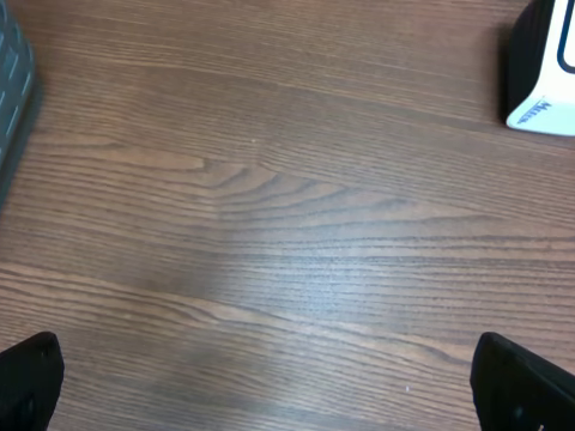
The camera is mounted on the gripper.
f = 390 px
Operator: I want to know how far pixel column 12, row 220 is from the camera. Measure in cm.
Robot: 31.7
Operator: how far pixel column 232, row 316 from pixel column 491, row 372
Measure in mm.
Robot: 264
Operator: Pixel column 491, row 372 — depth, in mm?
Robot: 79
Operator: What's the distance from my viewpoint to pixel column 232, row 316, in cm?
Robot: 32.3
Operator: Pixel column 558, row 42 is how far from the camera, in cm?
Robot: 33.9
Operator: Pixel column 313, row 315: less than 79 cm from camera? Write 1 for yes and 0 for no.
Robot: 1
